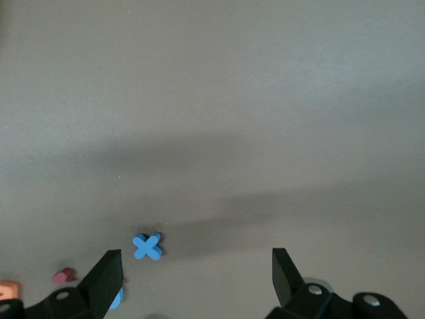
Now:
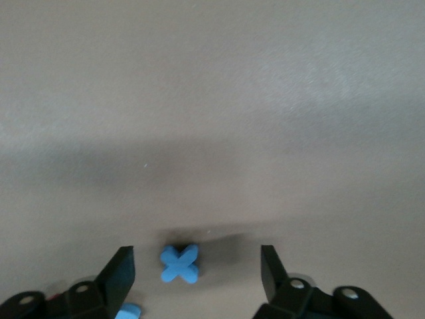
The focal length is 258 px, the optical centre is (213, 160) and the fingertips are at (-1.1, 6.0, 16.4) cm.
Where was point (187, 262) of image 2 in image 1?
[151, 244]
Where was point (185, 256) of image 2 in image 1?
[150, 240]
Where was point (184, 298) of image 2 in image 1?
[153, 271]
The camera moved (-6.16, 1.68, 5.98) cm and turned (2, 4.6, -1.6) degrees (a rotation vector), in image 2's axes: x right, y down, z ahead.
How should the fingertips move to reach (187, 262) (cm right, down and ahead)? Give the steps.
Match in image 1: (151, 244)
Lens distortion: small
Corrected for the turn = (151, 244) rotated by (-2, -4.6, 1.6) degrees = (125, 254)
Shift in x = 125 - 187 = -62 px
Pixels from centre = 125 - 213 = -88 px
Depth = (focal length * move right - pixels from centre * move ahead) / shift = (258 * (-6.16) - (-88) * 5.98) / (-62) = (-1589.28 - (-526.24)) / (-62) = -1063.04 / (-62) = 17.1 cm
Right of the camera = (x - centre x) * depth / focal length = (187 - 213) * 17.1 / 258 = -1.7 cm
Down from the camera = (y - centre y) * depth / focal length = (262 - 160) * 17.1 / 258 = 6.8 cm
Offset = (right, down, depth) - fingertips = (-1.7, 6.8, 17.1) - (-1.1, 6.0, 16.4) = (-0.6, 0.8, 0.7) cm
Between the fingers? maybe
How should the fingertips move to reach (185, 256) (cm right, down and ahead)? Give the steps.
Match in image 1: (150, 240)
Lens distortion: small
Corrected for the turn = (150, 240) rotated by (-2, -4.6, 1.6) degrees = (124, 250)
Shift in x = 124 - 185 = -61 px
Pixels from centre = 124 - 213 = -89 px
Depth = (focal length * move right - pixels from centre * move ahead) / shift = (258 * (-6.16) - (-89) * 5.98) / (-61) = (-1589.28 - (-532.22)) / (-61) = -1057.06 / (-61) = 17.3 cm
Right of the camera = (x - centre x) * depth / focal length = (185 - 213) * 17.3 / 258 = -1.9 cm
Down from the camera = (y - centre y) * depth / focal length = (256 - 160) * 17.3 / 258 = 6.4 cm
Offset = (right, down, depth) - fingertips = (-1.9, 6.4, 17.3) - (-1.1, 6.0, 16.4) = (-0.8, 0.4, 0.9) cm
Between the fingers? maybe
